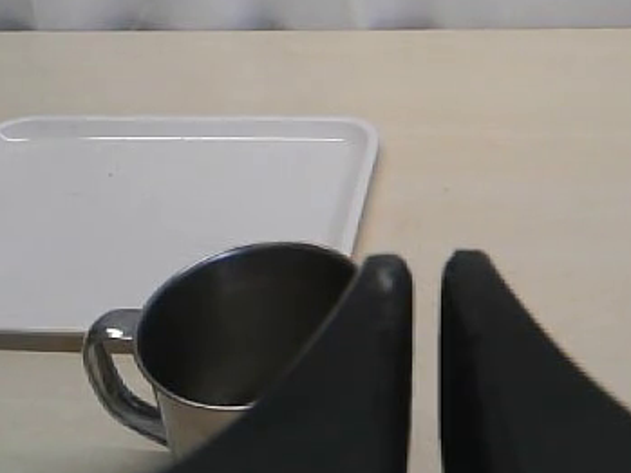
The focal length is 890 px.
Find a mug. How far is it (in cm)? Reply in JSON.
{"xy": [230, 322], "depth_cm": 35.2}
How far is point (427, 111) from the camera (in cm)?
60.7
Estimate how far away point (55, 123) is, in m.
0.605
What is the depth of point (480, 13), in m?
0.714
